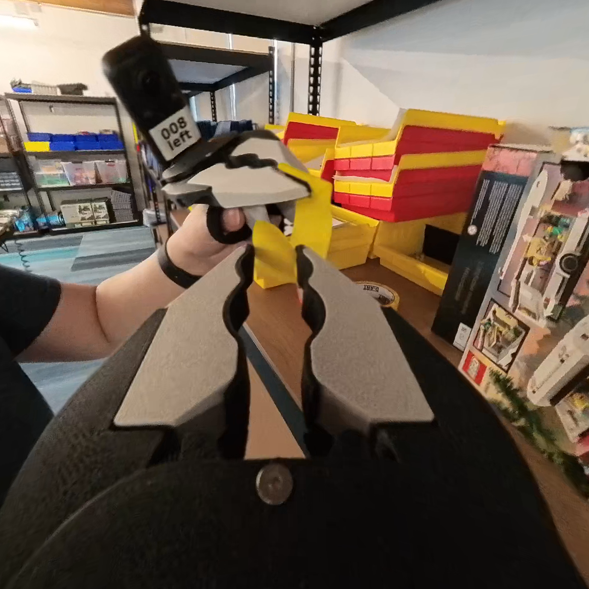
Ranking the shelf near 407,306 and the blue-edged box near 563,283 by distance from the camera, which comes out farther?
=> shelf
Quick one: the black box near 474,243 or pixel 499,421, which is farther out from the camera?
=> black box near 474,243
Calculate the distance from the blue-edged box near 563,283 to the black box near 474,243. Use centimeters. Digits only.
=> 12.8
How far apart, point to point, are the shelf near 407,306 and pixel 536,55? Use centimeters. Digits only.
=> 56.0
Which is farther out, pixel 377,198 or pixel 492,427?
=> pixel 377,198
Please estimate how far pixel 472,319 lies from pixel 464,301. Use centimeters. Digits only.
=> 2.4
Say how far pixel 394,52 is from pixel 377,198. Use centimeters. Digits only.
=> 57.8
